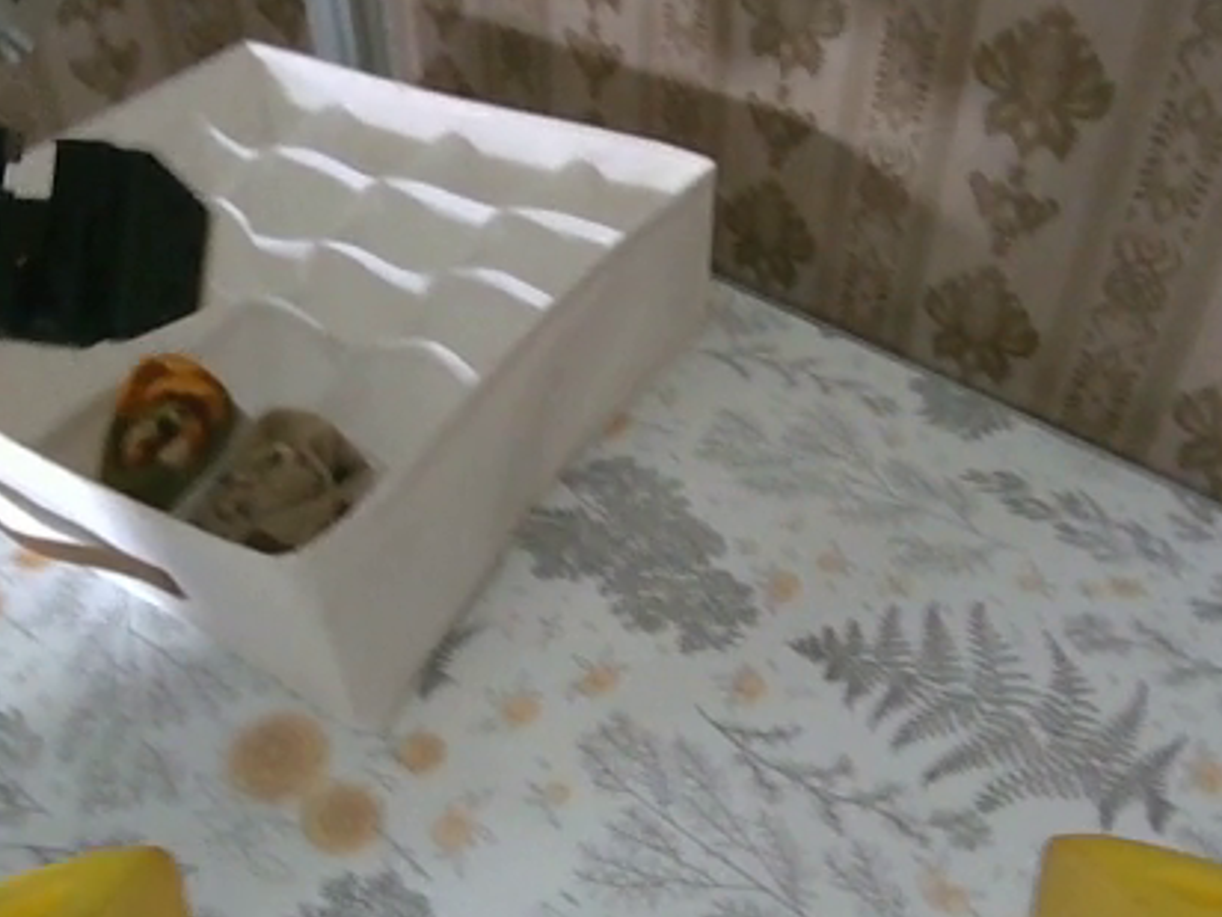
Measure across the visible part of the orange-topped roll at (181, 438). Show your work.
Actual size ≈ 4.7 cm
Endpoints: (116, 406), (217, 456)
Size in the image = √((217 - 116)² + (456 - 406)²) = 113 px
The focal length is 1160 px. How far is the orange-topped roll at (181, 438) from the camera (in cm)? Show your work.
Distance = focal length × actual size / size in the image = 1160 × 4.7 / 113 = 48.2 cm
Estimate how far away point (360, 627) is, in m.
0.433
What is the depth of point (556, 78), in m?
0.756
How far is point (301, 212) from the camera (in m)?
0.617
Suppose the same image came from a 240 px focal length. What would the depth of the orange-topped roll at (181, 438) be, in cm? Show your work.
Distance = focal length × actual size / size in the image = 240 × 4.7 / 113 = 10.0 cm
